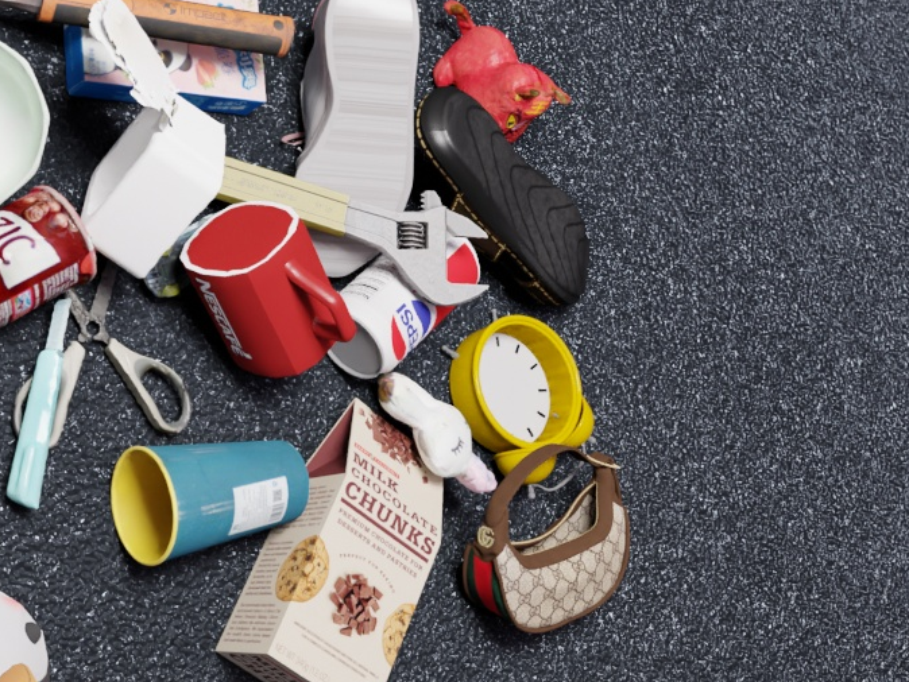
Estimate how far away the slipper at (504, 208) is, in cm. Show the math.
Edges: (416, 113), (585, 288)
Real span parallel to the image plane ≈ 20.5 cm
Apparent span = sqrt((585 - 416)^2 + (288 - 113)^2) = 243 px
Focal length ≈ 1240 px
Depth = focal length * real span / apparent span = 1240 * 20.5 / 243 = 104.6 cm
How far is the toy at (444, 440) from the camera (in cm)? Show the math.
Edges: (392, 372), (481, 493)
Real span parallel to the image plane ≈ 11.4 cm
Apparent span = sqrt((481 - 392)^2 + (493 - 372)^2) = 150 px
Depth = focal length * real span / apparent span = 1240 * 11.4 / 150 = 94.2 cm
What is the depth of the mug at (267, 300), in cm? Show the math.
Edges: (222, 209), (307, 370)
Real span parallel to the image plane ≈ 12.7 cm
Apparent span = sqrt((307 - 222)^2 + (370 - 209)^2) = 182 px
Depth = focal length * real span / apparent span = 1240 * 12.7 / 182 = 86.5 cm
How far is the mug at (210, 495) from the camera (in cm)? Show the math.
Edges: (111, 507), (308, 499)
Real span parallel to the image plane ≈ 13.5 cm
Apparent span = sqrt((308 - 111)^2 + (507 - 499)^2) = 197 px
Depth = focal length * real span / apparent span = 1240 * 13.5 / 197 = 85.0 cm
